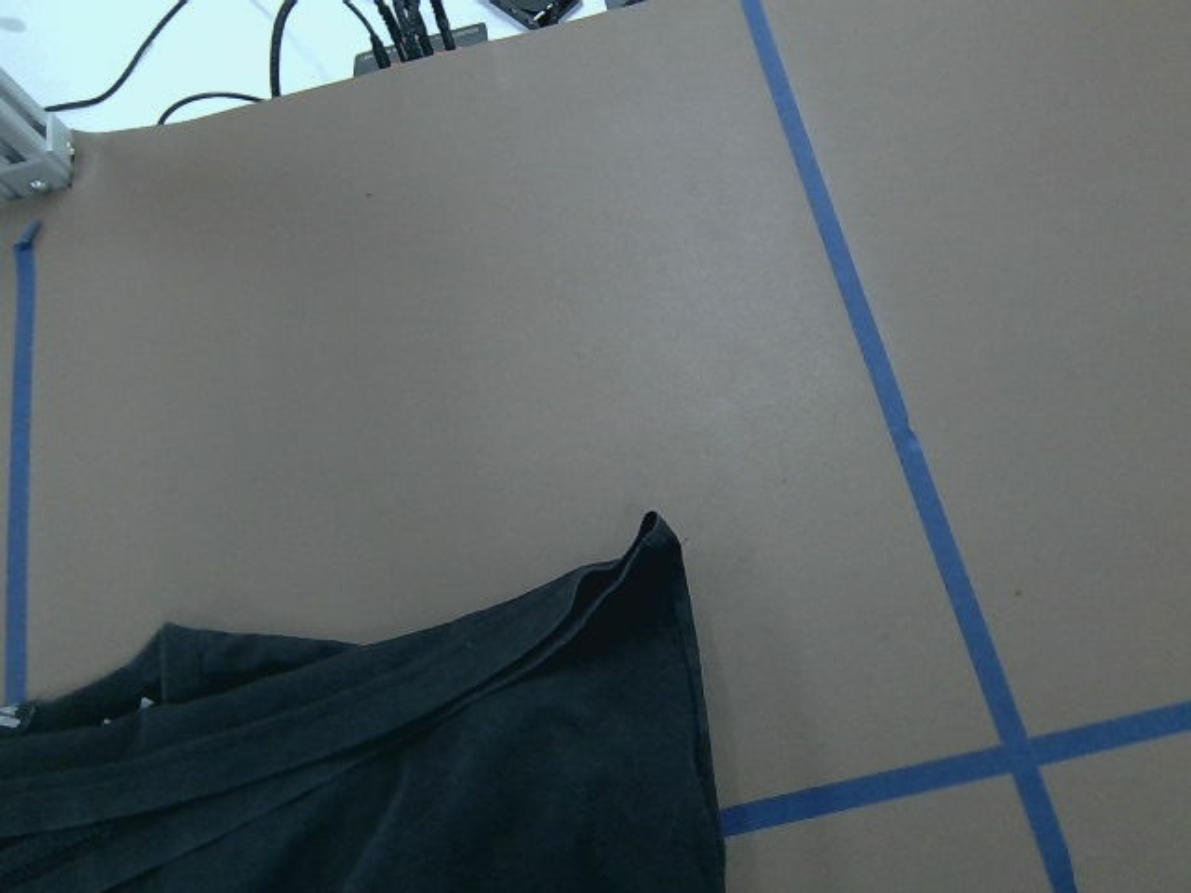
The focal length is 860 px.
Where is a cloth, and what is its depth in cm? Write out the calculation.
Position in the image: (514, 745)
Opposite edges: (26, 703), (702, 703)
Apparent size = 702 − 26 = 676 px
Actual size ≈ 28.8 cm
Depth = focal length × actual size / apparent size = 860 × 28.8 / 676 = 36.6 cm
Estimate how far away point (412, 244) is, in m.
0.43
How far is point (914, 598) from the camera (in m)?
0.34
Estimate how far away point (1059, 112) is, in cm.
41.0
